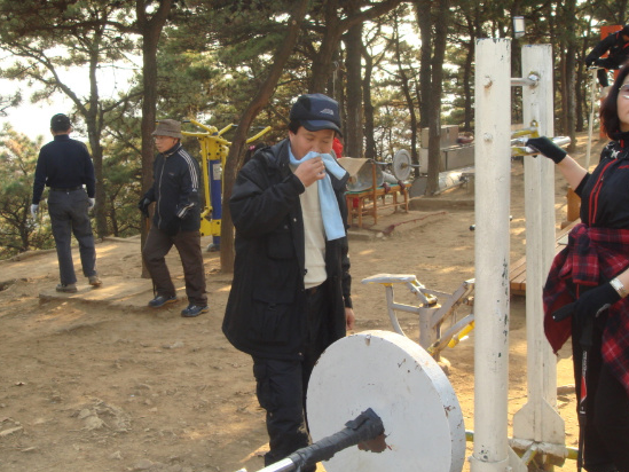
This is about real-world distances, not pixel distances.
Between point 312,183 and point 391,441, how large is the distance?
111 centimetres

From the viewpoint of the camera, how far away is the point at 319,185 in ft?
10.6

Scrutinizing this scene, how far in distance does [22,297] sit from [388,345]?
7511mm

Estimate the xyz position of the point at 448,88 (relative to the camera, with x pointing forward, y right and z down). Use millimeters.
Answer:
(37550, 7029, -7724)

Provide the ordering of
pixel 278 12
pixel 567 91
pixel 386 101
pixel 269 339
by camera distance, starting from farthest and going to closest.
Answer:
1. pixel 386 101
2. pixel 567 91
3. pixel 278 12
4. pixel 269 339

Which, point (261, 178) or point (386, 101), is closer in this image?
point (261, 178)

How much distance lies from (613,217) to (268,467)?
145 centimetres

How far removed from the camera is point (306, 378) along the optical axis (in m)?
3.39

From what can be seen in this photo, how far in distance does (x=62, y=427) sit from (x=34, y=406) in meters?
0.53

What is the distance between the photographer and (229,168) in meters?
8.97

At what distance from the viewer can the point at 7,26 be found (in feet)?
53.3

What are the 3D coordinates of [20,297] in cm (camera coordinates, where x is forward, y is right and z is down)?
(887, -373, 78)

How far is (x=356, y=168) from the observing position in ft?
38.3

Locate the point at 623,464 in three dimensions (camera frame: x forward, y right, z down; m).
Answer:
(2.56, 1.11, 0.82)

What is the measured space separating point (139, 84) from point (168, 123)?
2131cm

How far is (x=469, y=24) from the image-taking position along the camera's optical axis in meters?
25.4

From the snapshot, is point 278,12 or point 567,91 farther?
point 567,91

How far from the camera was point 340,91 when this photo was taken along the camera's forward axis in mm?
22686

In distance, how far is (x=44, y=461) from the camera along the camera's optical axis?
382cm

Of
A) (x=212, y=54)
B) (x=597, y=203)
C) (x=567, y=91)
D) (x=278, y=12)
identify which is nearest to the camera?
(x=597, y=203)

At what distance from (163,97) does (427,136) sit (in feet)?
32.8

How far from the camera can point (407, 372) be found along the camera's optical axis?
8.02ft

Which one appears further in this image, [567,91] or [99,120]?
[99,120]
